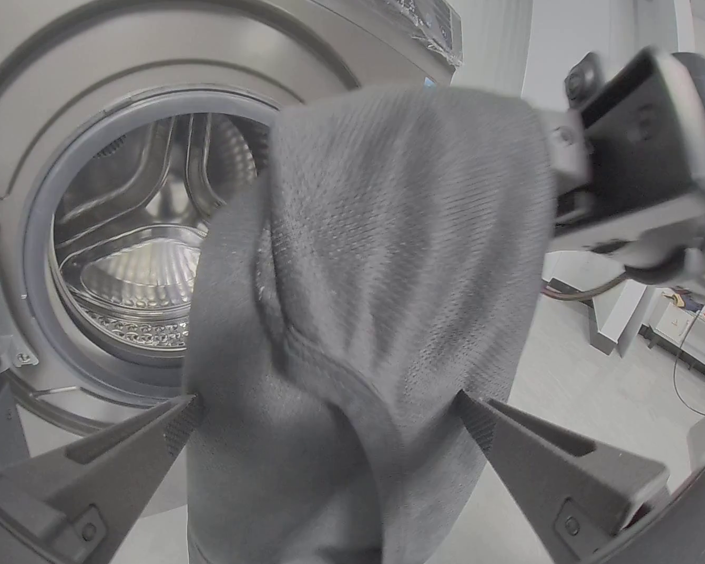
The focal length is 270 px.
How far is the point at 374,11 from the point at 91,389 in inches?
18.10

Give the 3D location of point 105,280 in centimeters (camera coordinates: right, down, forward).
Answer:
(-44.2, 0.7, 37.7)

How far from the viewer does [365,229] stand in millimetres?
87

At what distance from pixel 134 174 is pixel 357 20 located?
0.397 meters

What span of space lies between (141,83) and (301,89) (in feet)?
0.434

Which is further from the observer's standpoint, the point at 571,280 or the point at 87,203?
the point at 571,280

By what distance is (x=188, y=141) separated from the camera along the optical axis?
1.210 feet

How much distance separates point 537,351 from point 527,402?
0.436 meters

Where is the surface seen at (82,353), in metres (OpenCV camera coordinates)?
(-0.233, 0.069, 0.169)

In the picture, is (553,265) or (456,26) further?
(553,265)

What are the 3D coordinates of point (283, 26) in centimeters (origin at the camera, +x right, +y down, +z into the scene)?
(-5.1, -20.4, 15.8)

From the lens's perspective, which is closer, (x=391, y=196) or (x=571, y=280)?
(x=391, y=196)

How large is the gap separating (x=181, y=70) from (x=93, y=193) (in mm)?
342

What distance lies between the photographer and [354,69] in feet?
0.716

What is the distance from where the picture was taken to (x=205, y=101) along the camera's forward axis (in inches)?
6.10

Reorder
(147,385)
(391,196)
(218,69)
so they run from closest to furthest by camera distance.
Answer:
(391,196) < (218,69) < (147,385)

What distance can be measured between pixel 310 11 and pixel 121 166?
1.230 feet

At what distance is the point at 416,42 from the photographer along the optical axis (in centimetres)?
24.4

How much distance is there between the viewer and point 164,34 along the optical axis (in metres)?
0.113

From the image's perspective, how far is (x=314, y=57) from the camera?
191mm

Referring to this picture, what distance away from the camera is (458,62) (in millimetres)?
295

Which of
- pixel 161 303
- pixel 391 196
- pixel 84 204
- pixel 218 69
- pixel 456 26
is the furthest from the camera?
pixel 161 303

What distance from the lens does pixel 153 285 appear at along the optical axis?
1.454 ft
